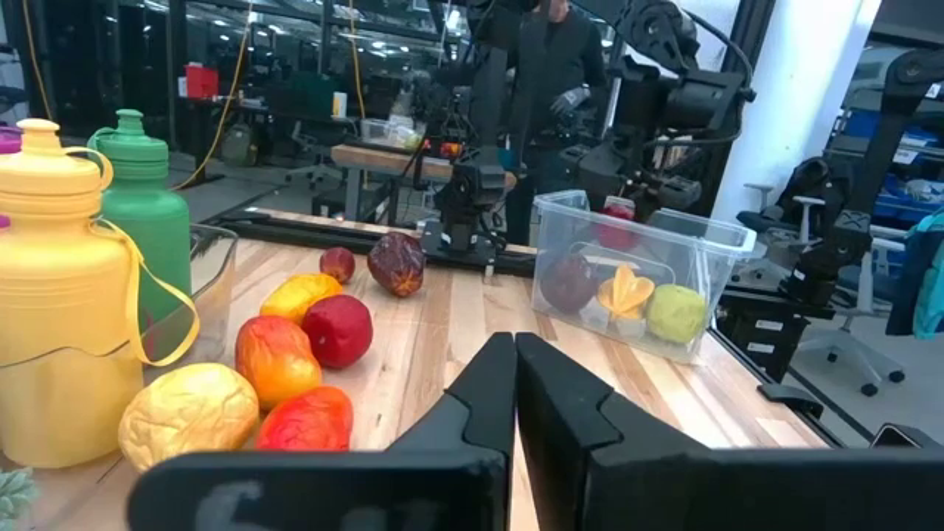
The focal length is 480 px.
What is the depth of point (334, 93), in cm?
426.7
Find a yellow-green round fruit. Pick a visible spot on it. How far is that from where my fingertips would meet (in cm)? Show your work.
Where the fingertips would meet: at (519, 354), depth ≈ 11.0 cm
Yellow-green round fruit: at (676, 309), depth ≈ 54.9 cm
Forward = object depth - fingertip depth = 54.9 - 11.0 = 43.9 cm
Right of the fingertips ≈ 22.1 cm
Down from the fingertips ≈ 2.5 cm
Total distance = sqrt(forward^2 + right^2 + down^2) = sqrt(43.9^2 + 22.1^2 + 2.5^2) = 49.2 cm
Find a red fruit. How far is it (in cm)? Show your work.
Position in the image: (335, 323)
Edge pixels: (326, 298), (354, 361)
Size in the image = sqrt((354 - 326)^2 + (361 - 298)^2) = 69 px
True size ≈ 6.4 cm
Distance from the camera = focal length * true size / size in the image = 480 * 6.4 / 69 = 44.5 cm
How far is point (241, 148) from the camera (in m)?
4.566
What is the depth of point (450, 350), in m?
0.510
